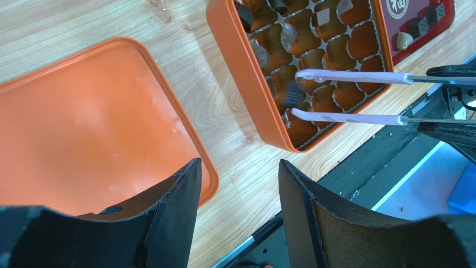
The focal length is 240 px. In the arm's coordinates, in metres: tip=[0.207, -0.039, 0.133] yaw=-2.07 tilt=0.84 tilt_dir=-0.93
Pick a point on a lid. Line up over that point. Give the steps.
Lid: pixel (99, 137)
Where the gripper would land: (191, 140)
Error right in the image ≈ -0.087 m
Error up in the image ≈ 0.009 m
Image right, in the arm's axes = (cos(yaw), sin(yaw)) = (cos(-2.07), sin(-2.07)) = (-0.479, -0.878)
Image up, in the arm's axes = (-sin(yaw), cos(yaw)) = (0.878, -0.479)
Move = error right * image right + error up * image up = -0.087 * (-0.479, -0.878) + 0.009 * (0.878, -0.479) = (0.050, 0.072) m
New position = tip + move = (0.207, -0.039) + (0.050, 0.072) = (0.257, 0.033) m
Distance to move = sqrt(0.050^2 + 0.072^2) = 0.088 m
Lined up before the move (within 0.02 m)? 0.088 >= 0.02, so no
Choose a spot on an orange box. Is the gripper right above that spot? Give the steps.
Orange box: pixel (337, 47)
Where the gripper would land: (191, 140)
Error right in the image ≈ 0.174 m
Error up in the image ≈ 0.109 m
Image right, in the arm's axes = (cos(yaw), sin(yaw)) = (cos(-2.07), sin(-2.07)) = (-0.479, -0.878)
Image up, in the arm's axes = (-sin(yaw), cos(yaw)) = (0.878, -0.479)
Move = error right * image right + error up * image up = 0.174 * (-0.479, -0.878) + 0.109 * (0.878, -0.479) = (0.012, -0.205) m
New position = tip + move = (0.207, -0.039) + (0.012, -0.205) = (0.219, -0.244) m
Distance to move = sqrt(0.012^2 + (-0.205)^2) = 0.205 m
Lined up (within 0.02 m)? 0.205 >= 0.02, so no
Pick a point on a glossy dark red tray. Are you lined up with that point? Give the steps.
Glossy dark red tray: pixel (399, 13)
Where the gripper would land: (191, 140)
Error right in the image ≈ 0.334 m
Error up in the image ≈ 0.184 m
Image right, in the arm's axes = (cos(yaw), sin(yaw)) = (cos(-2.07), sin(-2.07)) = (-0.479, -0.878)
Image up, in the arm's axes = (-sin(yaw), cos(yaw)) = (0.878, -0.479)
Move = error right * image right + error up * image up = 0.334 * (-0.479, -0.878) + 0.184 * (0.878, -0.479) = (0.002, -0.381) m
New position = tip + move = (0.207, -0.039) + (0.002, -0.381) = (0.209, -0.420) m
Distance to move = sqrt(0.002^2 + (-0.381)^2) = 0.381 m
Lined up (within 0.02 m)? 0.381 >= 0.02, so no
